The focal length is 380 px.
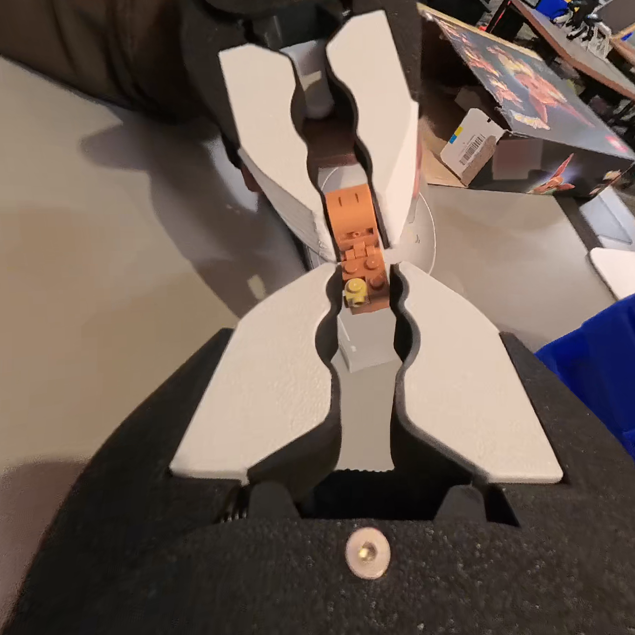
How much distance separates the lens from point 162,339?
20.3cm

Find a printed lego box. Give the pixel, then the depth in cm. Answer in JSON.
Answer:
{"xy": [541, 115], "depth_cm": 38.3}

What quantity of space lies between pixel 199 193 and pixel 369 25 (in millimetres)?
159

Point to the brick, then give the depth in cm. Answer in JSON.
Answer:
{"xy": [349, 204], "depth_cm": 13.1}

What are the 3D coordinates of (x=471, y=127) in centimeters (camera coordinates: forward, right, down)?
(34.9, 15.7, -19.5)

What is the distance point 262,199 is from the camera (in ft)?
0.903

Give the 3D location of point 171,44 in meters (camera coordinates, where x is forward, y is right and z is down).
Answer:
(0.227, -0.086, -0.166)

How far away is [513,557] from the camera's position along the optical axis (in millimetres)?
49

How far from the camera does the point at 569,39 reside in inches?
77.42

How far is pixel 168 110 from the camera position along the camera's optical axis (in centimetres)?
27.1

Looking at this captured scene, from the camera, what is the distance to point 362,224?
132 millimetres

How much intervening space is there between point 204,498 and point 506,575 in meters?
0.045

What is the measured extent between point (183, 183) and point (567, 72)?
539.9cm

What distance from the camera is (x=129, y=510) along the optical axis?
6.4cm

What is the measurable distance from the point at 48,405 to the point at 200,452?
0.450 ft

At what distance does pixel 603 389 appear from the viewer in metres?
0.185
